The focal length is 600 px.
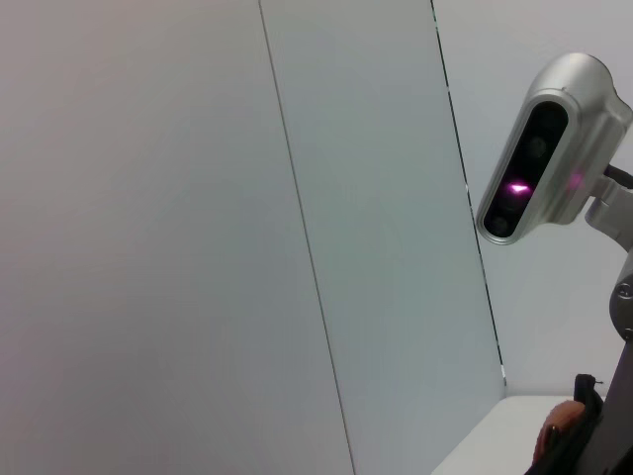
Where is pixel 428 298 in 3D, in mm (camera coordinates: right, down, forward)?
(141, 69, 715)

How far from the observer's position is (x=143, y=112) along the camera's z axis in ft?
1.354

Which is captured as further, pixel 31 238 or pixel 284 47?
pixel 284 47

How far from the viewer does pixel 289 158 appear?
20.94 inches

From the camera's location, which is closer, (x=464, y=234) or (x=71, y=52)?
(x=71, y=52)

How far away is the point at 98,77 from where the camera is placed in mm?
388

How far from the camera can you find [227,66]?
1.584ft

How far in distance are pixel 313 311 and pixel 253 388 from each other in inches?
3.85

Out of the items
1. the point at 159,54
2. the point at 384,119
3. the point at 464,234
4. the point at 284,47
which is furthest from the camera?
the point at 464,234

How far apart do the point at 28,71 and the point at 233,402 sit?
0.856 ft

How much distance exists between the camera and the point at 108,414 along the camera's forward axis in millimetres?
367

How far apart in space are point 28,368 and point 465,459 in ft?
1.763

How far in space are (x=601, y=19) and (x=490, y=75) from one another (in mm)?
141

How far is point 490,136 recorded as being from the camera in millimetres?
810

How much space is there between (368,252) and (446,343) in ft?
0.639

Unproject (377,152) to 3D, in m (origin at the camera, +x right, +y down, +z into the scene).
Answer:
(0.073, -0.095, 0.655)

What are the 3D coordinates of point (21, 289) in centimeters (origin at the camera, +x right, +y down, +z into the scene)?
(-15.9, 2.7, 33.5)

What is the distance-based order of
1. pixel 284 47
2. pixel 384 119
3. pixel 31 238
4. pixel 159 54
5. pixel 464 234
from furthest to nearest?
1. pixel 464 234
2. pixel 384 119
3. pixel 284 47
4. pixel 159 54
5. pixel 31 238

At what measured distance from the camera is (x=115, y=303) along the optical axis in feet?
1.245

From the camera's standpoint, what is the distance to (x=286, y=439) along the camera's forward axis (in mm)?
489

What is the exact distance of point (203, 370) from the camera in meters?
0.428

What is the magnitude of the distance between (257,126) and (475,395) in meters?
0.483

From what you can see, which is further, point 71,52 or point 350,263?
point 350,263
